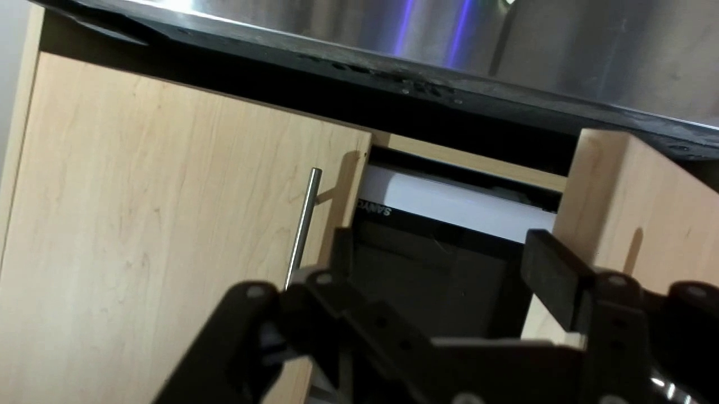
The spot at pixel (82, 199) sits 48.1 centimetres from the camera.
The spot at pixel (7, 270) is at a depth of 49.9 centimetres.
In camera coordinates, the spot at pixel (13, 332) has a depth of 50.5 centimetres.
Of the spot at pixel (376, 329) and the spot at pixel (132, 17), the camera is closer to the spot at pixel (376, 329).
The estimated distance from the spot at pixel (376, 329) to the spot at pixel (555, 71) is 31.5 centimetres.
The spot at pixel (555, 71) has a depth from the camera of 33.2 centimetres.
